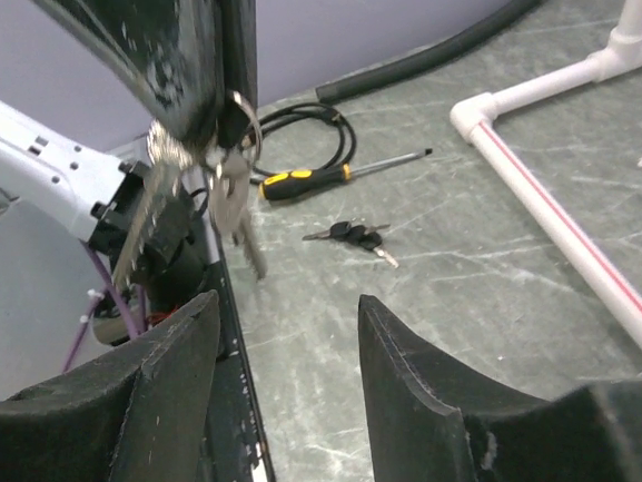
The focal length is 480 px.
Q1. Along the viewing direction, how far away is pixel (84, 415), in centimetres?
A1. Pixel (84, 415) sits about 5.9 cm away.

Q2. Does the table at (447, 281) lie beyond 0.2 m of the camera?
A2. Yes

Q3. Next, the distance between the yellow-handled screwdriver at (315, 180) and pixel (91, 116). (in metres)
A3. Just about 0.342 m.

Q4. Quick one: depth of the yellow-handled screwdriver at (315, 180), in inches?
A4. Somewhere near 21.4 in.

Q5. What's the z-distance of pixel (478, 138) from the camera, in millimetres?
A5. Approximately 523 mm.

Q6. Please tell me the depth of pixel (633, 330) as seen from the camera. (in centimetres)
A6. About 37.3 cm from the camera.

